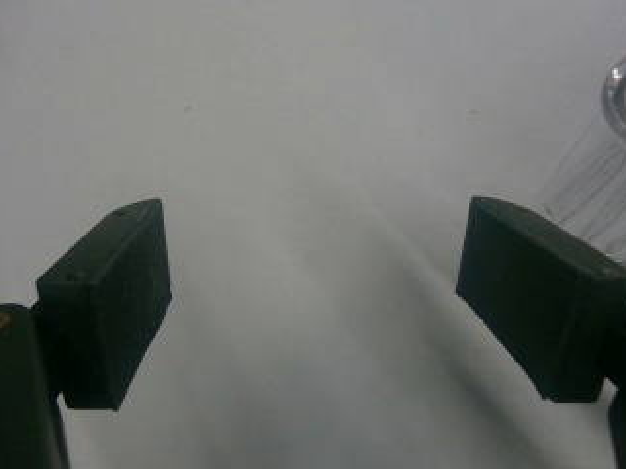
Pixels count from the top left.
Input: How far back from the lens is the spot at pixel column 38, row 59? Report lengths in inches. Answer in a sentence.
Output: In this image, the depth of the spot at pixel column 38, row 59 is roughly 8.1 in.
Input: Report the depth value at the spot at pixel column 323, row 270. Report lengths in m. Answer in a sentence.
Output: The distance between the lens and the spot at pixel column 323, row 270 is 0.144 m.
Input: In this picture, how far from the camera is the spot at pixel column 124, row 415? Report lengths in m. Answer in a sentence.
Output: The spot at pixel column 124, row 415 has a depth from the camera of 0.142 m.
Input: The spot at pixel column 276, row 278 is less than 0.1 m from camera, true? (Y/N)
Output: N
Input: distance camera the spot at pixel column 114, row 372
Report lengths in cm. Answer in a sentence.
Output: From where the picture was taken, the spot at pixel column 114, row 372 is about 7.2 cm away.
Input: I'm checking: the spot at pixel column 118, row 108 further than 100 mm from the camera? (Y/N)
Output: Y
